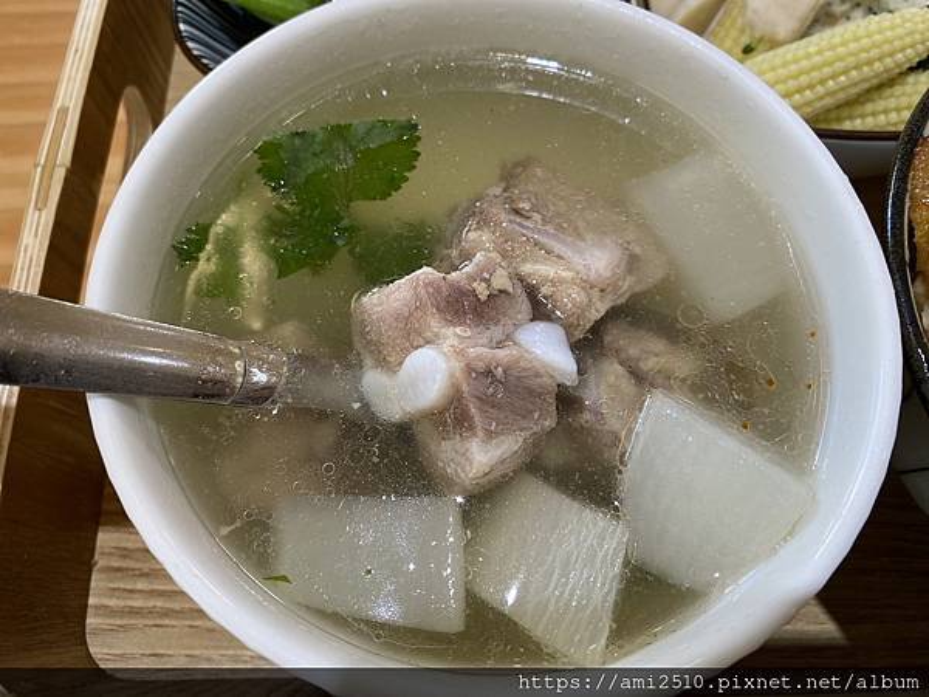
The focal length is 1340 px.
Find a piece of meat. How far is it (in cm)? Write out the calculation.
Pixel: (462, 367)
Endpoints: (409, 278), (517, 466)
Apparent size = sqrt((517 - 409)^2 + (466 - 278)^2) = 217 px
True size: about 3.2 cm
Depth = focal length * true size / apparent size = 1340 * 3.2 / 217 = 19.8 cm
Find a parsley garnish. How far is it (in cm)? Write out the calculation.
Pixel: (324, 206)
Endpoints: (181, 265), (417, 160)
Apparent size = sqrt((417 - 181)^2 + (265 - 160)^2) = 258 px
True size: about 4.2 cm
Depth = focal length * true size / apparent size = 1340 * 4.2 / 258 = 21.8 cm
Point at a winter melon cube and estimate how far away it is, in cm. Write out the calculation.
Pixel: (705, 496)
Endpoints: (640, 420), (762, 559)
Apparent size = sqrt((762 - 640)^2 + (559 - 420)^2) = 185 px
True size: about 2.7 cm
Depth = focal length * true size / apparent size = 1340 * 2.7 / 185 = 19.6 cm
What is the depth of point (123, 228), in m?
0.192
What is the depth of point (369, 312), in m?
0.203
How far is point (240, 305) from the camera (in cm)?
20.9
